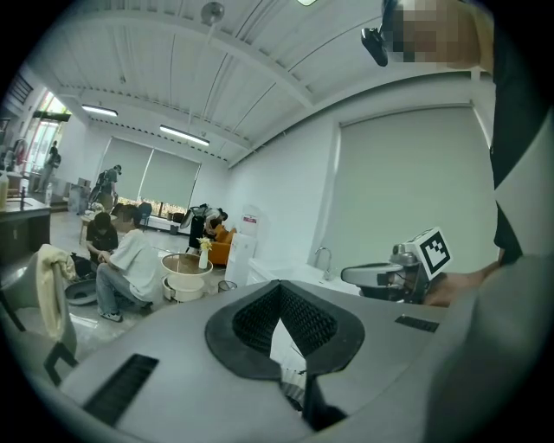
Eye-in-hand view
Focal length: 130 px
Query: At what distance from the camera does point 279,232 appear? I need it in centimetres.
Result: 171.3 centimetres.
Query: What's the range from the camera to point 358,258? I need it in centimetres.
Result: 103.5 centimetres.
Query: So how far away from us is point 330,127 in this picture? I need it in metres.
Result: 1.406 metres.
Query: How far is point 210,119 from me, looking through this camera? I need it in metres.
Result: 2.263 metres.
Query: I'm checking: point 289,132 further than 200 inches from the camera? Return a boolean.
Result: False
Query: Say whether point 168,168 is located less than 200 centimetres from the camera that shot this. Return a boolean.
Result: False
